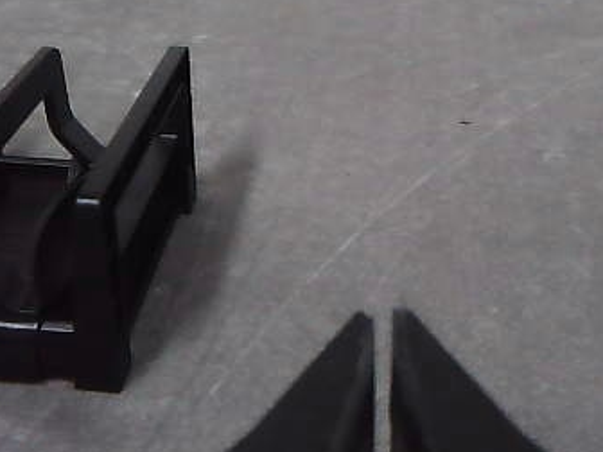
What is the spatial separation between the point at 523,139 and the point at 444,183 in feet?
0.228

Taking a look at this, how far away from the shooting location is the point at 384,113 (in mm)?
459

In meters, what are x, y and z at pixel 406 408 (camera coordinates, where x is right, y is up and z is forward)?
(0.013, -0.022, 0.098)

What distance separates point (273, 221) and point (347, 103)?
4.87 inches

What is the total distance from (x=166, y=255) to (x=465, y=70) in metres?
0.254

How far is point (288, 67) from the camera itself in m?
0.508

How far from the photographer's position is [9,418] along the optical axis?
0.931 feet

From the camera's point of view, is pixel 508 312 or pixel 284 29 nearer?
pixel 508 312

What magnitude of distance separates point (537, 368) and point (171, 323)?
0.455 ft

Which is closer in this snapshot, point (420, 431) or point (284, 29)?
point (420, 431)

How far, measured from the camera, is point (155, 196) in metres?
0.325

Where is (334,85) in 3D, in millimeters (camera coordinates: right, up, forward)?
(20, 86, 488)

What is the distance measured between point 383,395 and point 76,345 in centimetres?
10.5

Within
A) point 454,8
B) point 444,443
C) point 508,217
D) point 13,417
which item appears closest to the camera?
point 444,443

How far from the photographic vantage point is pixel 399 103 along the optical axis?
470mm

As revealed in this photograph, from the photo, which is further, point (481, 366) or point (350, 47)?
point (350, 47)

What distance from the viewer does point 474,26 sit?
574mm

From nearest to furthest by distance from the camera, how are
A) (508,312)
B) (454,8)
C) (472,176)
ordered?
(508,312) < (472,176) < (454,8)

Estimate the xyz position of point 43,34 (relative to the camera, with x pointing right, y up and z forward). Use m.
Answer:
(-0.166, 0.125, 0.535)

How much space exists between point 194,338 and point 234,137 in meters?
0.150

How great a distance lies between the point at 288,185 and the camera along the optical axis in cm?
39.8

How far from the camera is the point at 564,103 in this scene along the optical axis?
0.476 metres

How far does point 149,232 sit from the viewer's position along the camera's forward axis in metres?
0.319
